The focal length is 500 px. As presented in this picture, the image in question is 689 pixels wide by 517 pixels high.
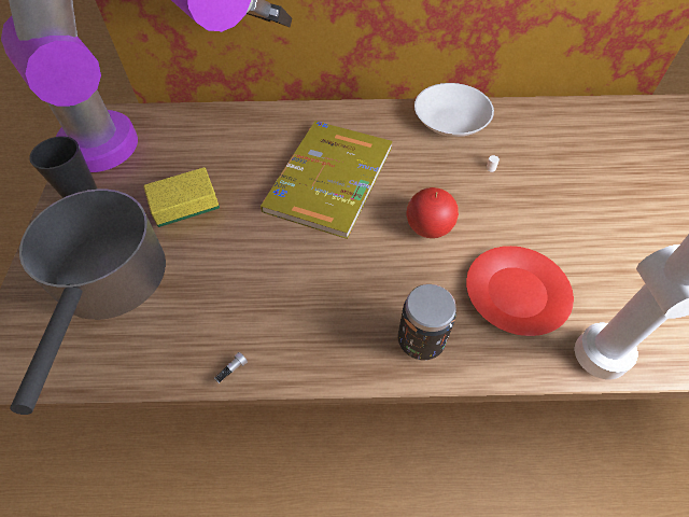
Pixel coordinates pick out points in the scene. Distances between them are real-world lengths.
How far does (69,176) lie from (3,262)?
112.0 centimetres

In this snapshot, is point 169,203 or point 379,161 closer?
point 169,203

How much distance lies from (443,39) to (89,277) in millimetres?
926

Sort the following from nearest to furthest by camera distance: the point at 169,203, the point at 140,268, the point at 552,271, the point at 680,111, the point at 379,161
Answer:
the point at 140,268 → the point at 552,271 → the point at 169,203 → the point at 379,161 → the point at 680,111

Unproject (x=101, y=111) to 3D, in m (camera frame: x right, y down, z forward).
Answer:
(-0.414, -0.251, 0.846)

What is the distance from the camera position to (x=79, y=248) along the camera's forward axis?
78.6cm

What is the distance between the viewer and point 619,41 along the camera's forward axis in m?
1.18

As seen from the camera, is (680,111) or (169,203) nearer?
(169,203)

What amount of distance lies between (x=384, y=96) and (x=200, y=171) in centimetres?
64.7

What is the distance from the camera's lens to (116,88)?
7.028 feet

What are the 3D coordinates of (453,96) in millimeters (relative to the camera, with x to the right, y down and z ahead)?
(215, -318, 974)

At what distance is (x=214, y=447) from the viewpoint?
1.29 meters

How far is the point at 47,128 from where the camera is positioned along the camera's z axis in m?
2.00

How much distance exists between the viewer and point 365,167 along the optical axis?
86.5 centimetres

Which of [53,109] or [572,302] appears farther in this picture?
[53,109]

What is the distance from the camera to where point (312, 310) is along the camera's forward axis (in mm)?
724

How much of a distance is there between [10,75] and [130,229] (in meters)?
1.95

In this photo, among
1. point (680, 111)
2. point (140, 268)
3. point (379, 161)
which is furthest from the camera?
point (680, 111)

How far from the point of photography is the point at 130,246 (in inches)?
31.01

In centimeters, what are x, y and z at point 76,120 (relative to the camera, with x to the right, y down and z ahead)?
(-44.4, -22.9, 82.2)

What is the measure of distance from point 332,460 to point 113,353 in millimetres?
759

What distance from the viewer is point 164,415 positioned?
4.404 ft

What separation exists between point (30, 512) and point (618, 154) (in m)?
1.53
